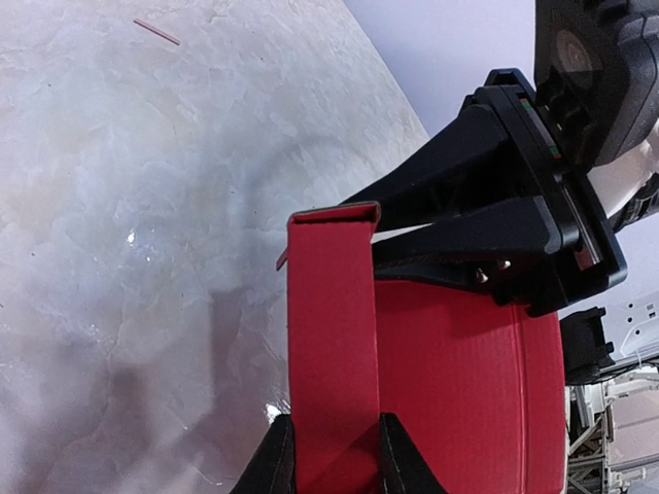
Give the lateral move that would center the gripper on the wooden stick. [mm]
left 119 millimeters

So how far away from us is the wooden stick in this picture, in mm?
175 millimeters

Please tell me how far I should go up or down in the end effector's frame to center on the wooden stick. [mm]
up 136 millimeters

